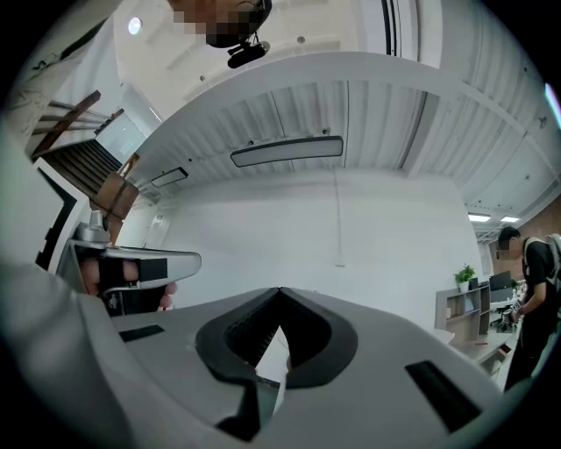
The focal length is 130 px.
Input: Could you estimate how far pixel (x=205, y=276) is from the camera, in centimetres? Round it. Don't use digits.
Output: one hundred forty-seven centimetres
Input: Could you estimate how far pixel (x=185, y=245) is from the camera, in centimetres? Round it. Don't use digits.
Output: one hundred eighty-one centimetres
Input: Could you estimate how far pixel (x=280, y=271) is from the camera, in centimetres? Round it. Don't use digits.
Output: one hundred twenty-eight centimetres
Input: Could you estimate how far pixel (x=331, y=254) is from the camera, in centimetres? Round it. Don't use digits.
Output: one hundred twenty-two centimetres
